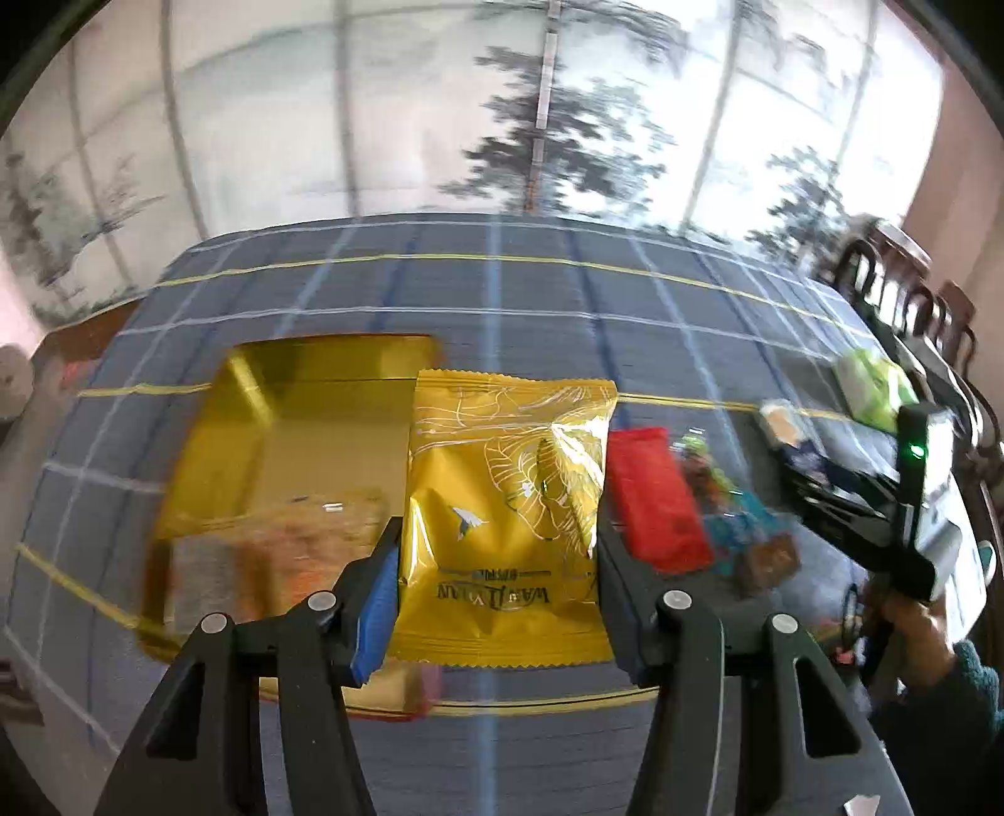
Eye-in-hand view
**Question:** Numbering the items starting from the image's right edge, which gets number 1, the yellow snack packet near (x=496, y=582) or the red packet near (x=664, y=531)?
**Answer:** the red packet

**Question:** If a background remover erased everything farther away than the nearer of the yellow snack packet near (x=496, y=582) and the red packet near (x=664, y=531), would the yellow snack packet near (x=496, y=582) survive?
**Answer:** yes

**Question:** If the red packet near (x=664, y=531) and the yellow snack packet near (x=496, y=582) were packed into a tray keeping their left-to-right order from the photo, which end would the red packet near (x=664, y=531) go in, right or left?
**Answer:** right

